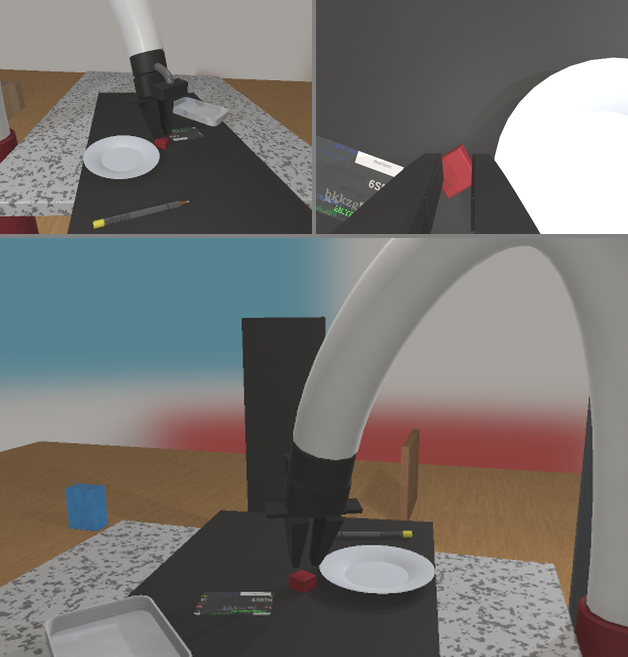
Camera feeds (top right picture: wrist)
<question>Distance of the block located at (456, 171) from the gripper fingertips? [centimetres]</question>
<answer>Approximately 1.5 centimetres</answer>
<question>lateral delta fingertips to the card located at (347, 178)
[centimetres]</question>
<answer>Left by 8.5 centimetres</answer>
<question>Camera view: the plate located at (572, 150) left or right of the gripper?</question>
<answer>Right</answer>
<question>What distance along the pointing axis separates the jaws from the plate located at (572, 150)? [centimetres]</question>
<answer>Approximately 2.3 centimetres</answer>
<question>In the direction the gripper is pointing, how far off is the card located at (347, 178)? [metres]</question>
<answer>Approximately 0.025 metres</answer>
